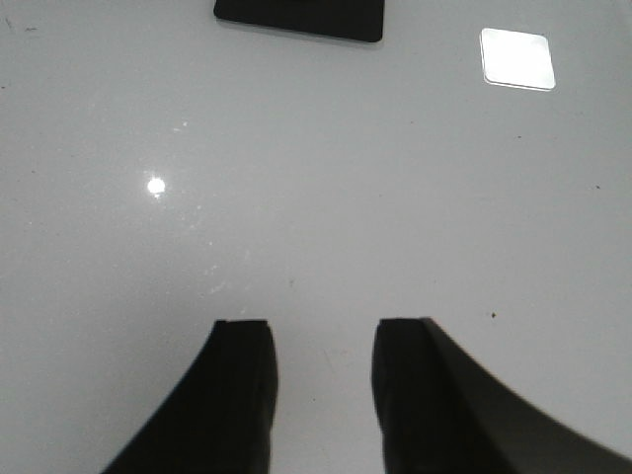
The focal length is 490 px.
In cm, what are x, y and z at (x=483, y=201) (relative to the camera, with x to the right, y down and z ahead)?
(14.1, -2.0, 40.4)

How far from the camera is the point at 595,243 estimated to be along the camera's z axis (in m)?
0.396

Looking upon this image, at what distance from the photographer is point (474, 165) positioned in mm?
420

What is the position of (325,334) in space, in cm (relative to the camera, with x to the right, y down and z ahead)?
(0.9, 7.6, 34.0)

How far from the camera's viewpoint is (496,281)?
371 millimetres

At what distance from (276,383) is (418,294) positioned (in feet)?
0.849

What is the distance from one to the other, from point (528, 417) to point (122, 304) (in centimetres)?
30.8

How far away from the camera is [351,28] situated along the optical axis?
0.479 meters

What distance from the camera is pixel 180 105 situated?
418mm

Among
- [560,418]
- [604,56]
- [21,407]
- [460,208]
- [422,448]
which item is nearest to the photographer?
[422,448]

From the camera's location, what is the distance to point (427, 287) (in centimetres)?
36.4

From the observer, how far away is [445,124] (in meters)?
0.438

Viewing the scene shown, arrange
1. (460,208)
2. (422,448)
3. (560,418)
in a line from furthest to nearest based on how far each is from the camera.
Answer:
1. (460,208)
2. (560,418)
3. (422,448)

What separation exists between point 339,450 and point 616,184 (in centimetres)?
32.6

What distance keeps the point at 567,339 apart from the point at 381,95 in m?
0.252

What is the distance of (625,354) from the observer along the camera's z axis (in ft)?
1.166

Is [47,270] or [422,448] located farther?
[47,270]

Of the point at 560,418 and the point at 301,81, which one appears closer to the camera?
the point at 560,418

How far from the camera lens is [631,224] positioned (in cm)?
40.7

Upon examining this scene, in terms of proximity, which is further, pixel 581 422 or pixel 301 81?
pixel 301 81

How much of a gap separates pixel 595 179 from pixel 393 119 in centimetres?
18.2

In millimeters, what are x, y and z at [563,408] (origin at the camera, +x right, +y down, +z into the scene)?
(170, 124, 333)

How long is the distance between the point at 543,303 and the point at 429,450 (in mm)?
329
